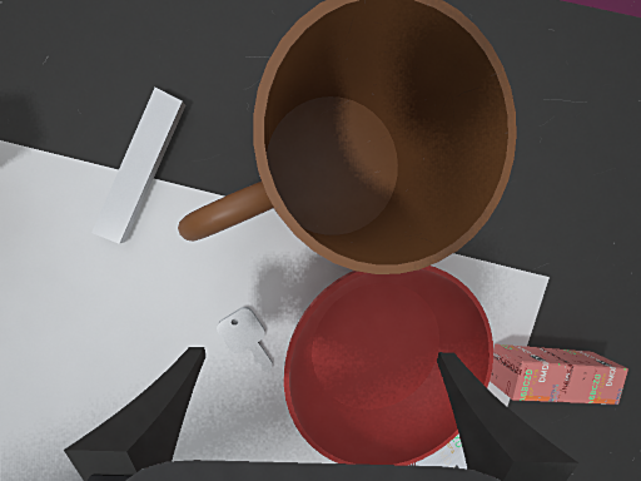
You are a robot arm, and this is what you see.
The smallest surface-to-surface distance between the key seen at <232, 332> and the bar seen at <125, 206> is 67 mm.
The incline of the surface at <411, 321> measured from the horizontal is 0°.
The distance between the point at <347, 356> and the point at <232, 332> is 72 mm.
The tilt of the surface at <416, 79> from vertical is 0°.
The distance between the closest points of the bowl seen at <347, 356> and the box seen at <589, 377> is 29 mm.
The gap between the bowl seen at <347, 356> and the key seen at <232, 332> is 17 mm.
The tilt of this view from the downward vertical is 13°.
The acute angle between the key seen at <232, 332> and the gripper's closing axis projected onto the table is 59°.
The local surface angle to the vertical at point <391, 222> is 0°.
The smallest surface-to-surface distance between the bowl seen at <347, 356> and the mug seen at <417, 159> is 12 mm.
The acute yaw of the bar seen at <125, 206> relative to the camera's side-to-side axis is 64°.
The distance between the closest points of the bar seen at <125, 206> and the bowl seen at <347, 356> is 101 mm.
